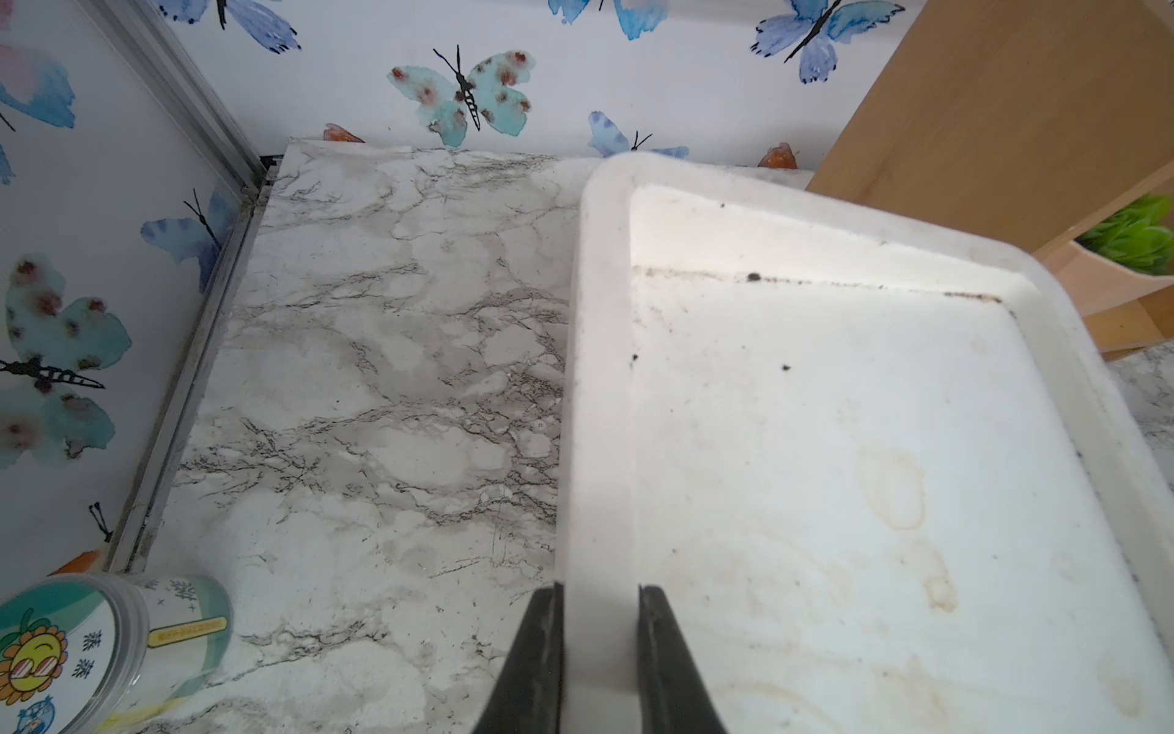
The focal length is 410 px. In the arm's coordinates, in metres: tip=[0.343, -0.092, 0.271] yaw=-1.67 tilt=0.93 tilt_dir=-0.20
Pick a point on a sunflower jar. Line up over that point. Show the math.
Sunflower jar: at (112, 646)
Going straight down, the gripper lands at: (550, 593)
Error right in the picture ≈ -0.236 m
Error up in the picture ≈ -0.021 m
Picture right, in the arm's axes = (cos(yaw), sin(yaw)) = (cos(-1.67), sin(-1.67)) = (-0.099, -0.995)
Picture up, in the arm's axes = (-sin(yaw), cos(yaw)) = (0.995, -0.099)
Move = error right * picture right + error up * picture up = -0.236 * (-0.099, -0.995) + (-0.021) * (0.995, -0.099) = (0.002, 0.237) m
Goal = tip + move = (0.343, -0.092) + (0.002, 0.237) = (0.345, 0.145) m
Length of the move = sqrt(0.002^2 + 0.237^2) = 0.237 m
Lined up before moving (within 0.02 m)? 0.237 >= 0.02, so no
